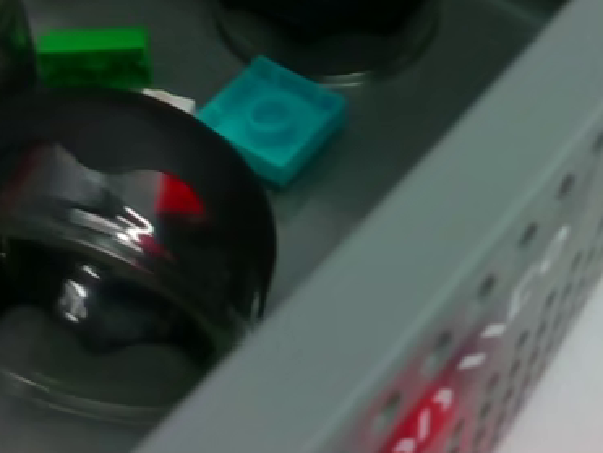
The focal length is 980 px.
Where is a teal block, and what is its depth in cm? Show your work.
Location: (271, 119)
Opposite edges: (238, 76), (316, 152)
Apparent span = √((316 - 238)² + (152 - 76)²) = 109 px
Actual span ≈ 3.3 cm
Distance from the camera = focal length · actual span / apparent span = 980 · 3.3 / 109 = 29.7 cm
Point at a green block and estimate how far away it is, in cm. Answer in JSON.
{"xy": [91, 54], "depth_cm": 29.4}
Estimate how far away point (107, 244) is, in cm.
18.2
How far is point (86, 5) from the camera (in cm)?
32.6
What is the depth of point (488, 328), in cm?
13.6
